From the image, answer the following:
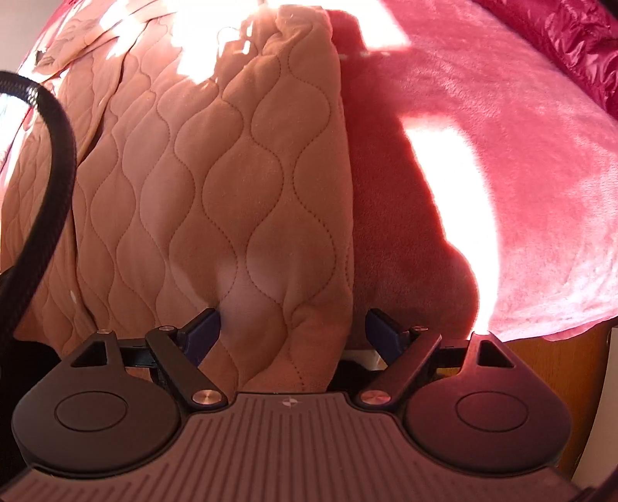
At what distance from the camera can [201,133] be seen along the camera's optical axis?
0.144 m

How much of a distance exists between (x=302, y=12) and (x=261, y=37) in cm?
3.4

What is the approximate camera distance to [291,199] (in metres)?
0.129

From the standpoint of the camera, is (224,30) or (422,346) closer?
(422,346)

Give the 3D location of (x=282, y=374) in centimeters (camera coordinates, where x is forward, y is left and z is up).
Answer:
(11.6, 0.9, -5.2)

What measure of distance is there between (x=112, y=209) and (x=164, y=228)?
6.2cm

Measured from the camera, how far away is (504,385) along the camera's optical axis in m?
0.054

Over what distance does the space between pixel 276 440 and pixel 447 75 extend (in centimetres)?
20.2

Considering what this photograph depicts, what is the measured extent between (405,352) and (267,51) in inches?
7.08

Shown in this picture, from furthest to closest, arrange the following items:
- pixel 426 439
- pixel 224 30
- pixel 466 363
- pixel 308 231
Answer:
pixel 224 30 > pixel 308 231 > pixel 466 363 > pixel 426 439

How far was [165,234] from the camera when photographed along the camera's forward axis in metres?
0.150

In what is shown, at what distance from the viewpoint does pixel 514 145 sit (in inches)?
4.99

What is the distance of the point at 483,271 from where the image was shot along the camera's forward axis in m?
0.131

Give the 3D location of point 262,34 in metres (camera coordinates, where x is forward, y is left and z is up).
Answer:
(0.158, 0.029, 0.153)

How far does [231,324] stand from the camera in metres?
0.140

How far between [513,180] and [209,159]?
0.168m

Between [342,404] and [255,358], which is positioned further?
[255,358]

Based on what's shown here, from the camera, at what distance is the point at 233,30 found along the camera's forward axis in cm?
16.6

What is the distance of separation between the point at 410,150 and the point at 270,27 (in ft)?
0.437

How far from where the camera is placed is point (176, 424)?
0.152ft

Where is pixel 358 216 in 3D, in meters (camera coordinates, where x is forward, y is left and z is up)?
(0.144, -0.028, 0.019)

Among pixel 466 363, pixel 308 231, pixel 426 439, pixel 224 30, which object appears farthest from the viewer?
pixel 224 30

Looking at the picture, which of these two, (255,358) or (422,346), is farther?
(255,358)
